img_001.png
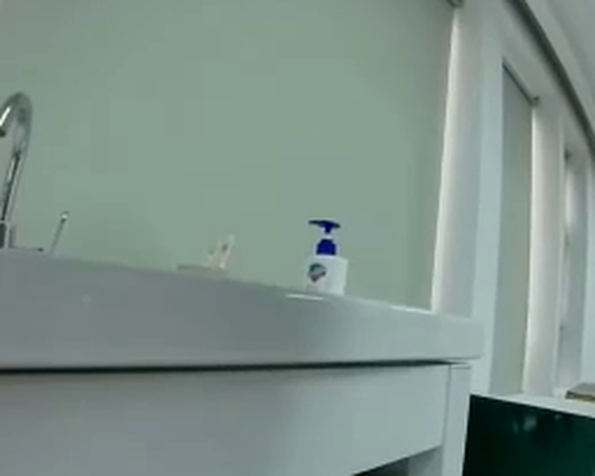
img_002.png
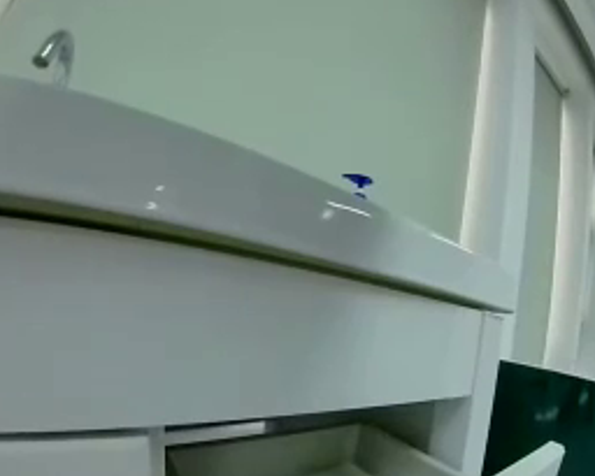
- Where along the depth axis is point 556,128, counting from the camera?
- 7 ft.
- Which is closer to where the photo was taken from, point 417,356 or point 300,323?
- Point 300,323.
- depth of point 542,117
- 7 ft.
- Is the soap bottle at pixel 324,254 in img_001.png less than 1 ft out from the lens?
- No.
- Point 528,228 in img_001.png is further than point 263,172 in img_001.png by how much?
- 3 ft.
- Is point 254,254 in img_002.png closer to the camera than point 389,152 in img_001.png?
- Yes.
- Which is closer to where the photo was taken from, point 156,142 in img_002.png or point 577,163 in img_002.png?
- Point 156,142 in img_002.png.
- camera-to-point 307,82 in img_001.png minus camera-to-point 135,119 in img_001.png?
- 1 ft.
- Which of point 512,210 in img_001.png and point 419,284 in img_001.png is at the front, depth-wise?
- Point 419,284 in img_001.png.
